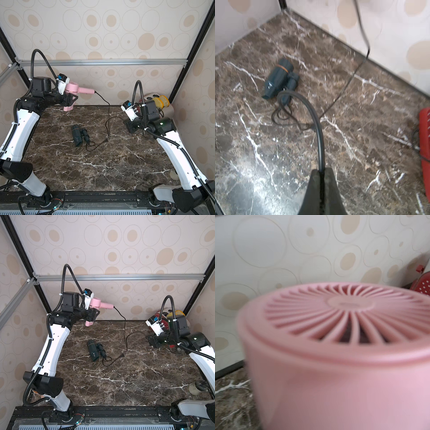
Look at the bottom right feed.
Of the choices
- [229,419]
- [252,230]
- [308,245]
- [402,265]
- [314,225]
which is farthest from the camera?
[402,265]

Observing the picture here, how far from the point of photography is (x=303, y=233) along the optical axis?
35.9cm

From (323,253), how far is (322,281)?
0.295 ft

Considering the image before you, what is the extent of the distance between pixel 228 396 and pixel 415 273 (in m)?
0.873

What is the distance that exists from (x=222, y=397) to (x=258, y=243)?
0.434 meters

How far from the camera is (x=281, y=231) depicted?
33.9cm

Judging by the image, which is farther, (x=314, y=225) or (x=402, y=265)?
(x=402, y=265)

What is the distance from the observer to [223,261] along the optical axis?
0.341 m

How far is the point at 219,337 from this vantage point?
474 millimetres

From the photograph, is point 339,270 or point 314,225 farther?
point 339,270

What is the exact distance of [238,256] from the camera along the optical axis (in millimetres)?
343

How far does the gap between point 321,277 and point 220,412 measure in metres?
0.470

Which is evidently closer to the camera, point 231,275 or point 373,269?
point 231,275

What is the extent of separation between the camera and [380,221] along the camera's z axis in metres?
0.411

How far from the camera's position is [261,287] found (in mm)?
417

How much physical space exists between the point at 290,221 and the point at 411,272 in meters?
0.586

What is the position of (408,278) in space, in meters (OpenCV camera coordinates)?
(0.418, -0.203, 0.674)

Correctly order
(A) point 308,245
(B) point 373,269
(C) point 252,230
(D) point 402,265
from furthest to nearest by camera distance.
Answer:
(D) point 402,265, (B) point 373,269, (A) point 308,245, (C) point 252,230

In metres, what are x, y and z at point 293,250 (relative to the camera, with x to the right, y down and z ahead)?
(-0.067, -0.165, 0.380)

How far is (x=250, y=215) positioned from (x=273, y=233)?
4.8 cm

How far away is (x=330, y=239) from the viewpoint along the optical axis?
1.298 ft

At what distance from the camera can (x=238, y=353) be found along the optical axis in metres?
0.557

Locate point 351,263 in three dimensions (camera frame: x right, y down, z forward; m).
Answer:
(0.098, -0.182, 0.481)
